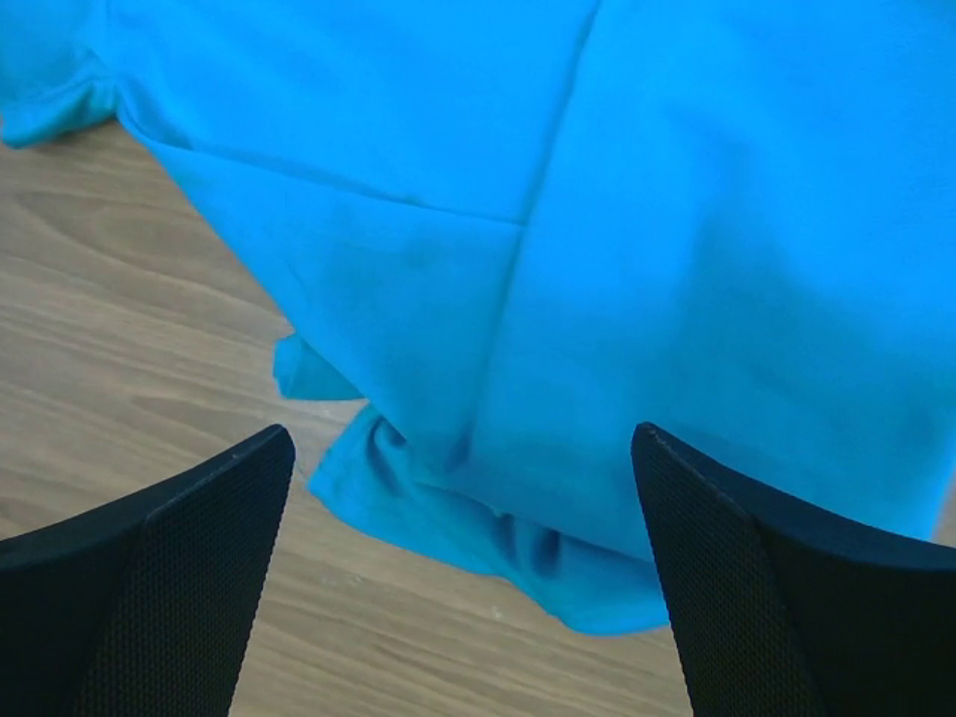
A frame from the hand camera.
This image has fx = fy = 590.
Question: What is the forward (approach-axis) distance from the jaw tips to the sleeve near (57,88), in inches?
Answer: approx. 5.7 inches

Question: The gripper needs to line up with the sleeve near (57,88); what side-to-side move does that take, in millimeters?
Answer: left by 157 millimeters

